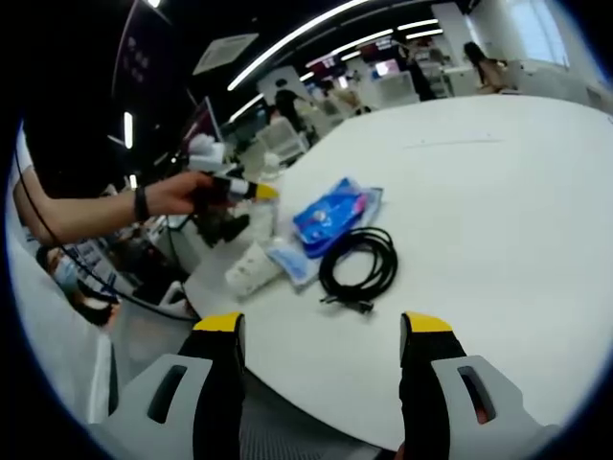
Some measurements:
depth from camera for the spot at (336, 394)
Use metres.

That's 0.143 m.

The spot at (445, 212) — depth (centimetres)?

Looks like 25.1 cm.

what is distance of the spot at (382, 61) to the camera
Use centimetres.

Maybe 230.2 cm.

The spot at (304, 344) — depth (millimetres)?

Its depth is about 205 mm.

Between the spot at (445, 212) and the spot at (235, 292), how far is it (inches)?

Somewhere around 14.7 in.

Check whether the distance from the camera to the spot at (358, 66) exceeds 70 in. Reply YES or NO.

YES

